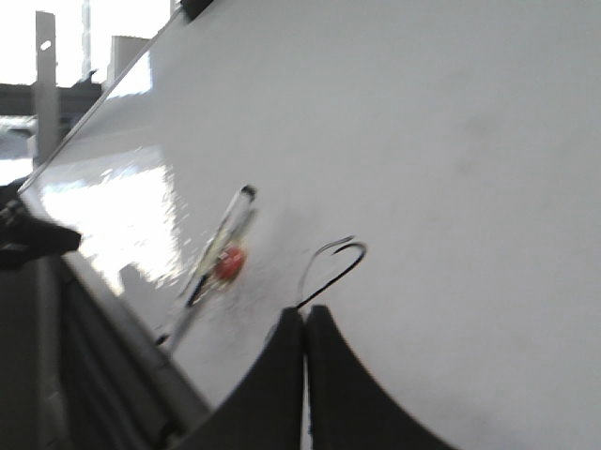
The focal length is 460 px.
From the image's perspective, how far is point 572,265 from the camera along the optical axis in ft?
0.767

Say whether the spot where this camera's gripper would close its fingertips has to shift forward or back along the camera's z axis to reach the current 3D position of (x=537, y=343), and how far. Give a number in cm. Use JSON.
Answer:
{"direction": "forward", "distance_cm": 10.7}

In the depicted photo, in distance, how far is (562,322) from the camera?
0.223m

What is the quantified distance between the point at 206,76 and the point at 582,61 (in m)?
0.473

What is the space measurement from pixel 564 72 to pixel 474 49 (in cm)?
7.8

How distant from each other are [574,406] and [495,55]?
0.245 metres

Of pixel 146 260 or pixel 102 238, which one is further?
pixel 102 238

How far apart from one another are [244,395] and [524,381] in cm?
18.9

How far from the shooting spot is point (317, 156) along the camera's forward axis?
15.82 inches

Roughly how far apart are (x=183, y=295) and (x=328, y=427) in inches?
12.82

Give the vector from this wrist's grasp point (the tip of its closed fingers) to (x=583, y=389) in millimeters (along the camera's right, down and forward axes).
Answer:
(122, 45, 86)

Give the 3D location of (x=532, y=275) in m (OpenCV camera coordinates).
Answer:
(0.120, 0.031, 0.242)

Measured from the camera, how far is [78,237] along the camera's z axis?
0.476m

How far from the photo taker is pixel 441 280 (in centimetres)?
27.0

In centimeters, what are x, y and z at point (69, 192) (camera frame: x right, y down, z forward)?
(-35.9, -3.5, 70.9)

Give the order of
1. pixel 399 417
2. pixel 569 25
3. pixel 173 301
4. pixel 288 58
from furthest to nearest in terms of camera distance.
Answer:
pixel 288 58, pixel 173 301, pixel 569 25, pixel 399 417

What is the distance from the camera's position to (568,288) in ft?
0.753

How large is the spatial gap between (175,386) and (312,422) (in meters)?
0.306

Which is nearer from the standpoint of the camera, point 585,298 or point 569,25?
point 585,298

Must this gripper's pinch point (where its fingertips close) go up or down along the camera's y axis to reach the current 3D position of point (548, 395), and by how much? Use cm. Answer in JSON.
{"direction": "down", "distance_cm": 5.0}

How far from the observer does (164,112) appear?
66.1 centimetres

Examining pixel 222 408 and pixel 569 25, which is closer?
pixel 222 408

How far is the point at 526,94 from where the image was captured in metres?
0.307

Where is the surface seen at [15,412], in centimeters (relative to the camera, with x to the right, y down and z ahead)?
(-62.8, 43.1, 100.6)

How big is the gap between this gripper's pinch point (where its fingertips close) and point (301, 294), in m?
0.210

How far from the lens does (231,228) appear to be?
382 mm

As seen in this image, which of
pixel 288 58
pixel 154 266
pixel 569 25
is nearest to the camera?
pixel 569 25
